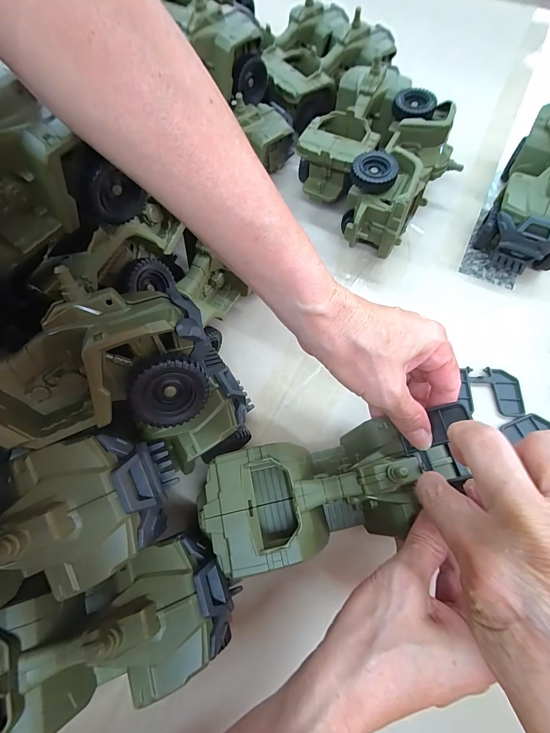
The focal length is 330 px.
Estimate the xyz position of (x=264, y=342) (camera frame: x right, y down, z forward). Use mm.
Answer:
(-11, -25, 344)

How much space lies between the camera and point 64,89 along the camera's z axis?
0.131m

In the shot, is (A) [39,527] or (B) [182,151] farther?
(A) [39,527]

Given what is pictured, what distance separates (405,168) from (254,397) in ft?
0.897

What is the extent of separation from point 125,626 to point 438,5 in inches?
36.00

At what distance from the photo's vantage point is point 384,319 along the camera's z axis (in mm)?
183

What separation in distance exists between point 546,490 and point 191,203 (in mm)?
196

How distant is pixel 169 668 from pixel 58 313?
0.214 meters

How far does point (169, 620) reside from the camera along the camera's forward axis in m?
0.200

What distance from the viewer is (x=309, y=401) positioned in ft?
1.042

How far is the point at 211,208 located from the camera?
0.153m

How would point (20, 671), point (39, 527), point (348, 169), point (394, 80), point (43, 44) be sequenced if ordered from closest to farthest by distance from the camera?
point (43, 44), point (39, 527), point (20, 671), point (348, 169), point (394, 80)

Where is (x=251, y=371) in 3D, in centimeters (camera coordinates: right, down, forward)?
(-2.4, 0.5, 33.1)

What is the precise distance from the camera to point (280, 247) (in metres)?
0.162

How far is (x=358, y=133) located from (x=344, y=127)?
0.017 meters

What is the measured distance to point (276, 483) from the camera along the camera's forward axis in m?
0.249

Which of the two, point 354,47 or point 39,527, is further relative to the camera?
point 354,47

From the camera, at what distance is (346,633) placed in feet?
0.526

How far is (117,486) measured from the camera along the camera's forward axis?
180 millimetres

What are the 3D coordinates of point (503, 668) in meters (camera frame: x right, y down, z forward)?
(0.084, 0.111, 0.120)

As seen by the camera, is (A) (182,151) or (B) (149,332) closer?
(A) (182,151)

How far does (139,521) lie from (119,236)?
0.593 feet

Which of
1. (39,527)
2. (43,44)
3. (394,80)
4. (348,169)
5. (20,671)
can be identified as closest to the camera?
(43,44)
